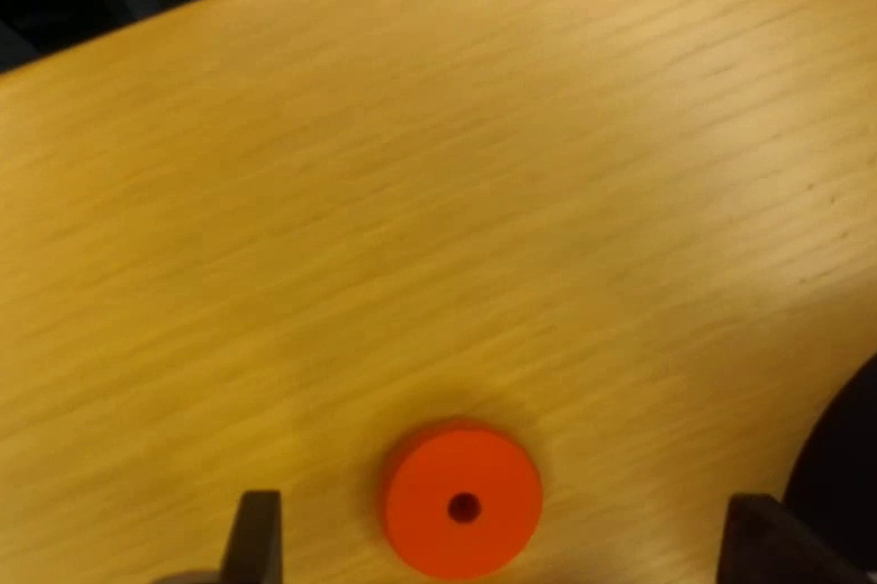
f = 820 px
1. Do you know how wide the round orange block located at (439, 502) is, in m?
0.036
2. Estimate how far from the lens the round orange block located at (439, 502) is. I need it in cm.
17.9
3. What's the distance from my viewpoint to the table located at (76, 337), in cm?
17.3
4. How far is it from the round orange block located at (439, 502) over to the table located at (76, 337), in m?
0.085
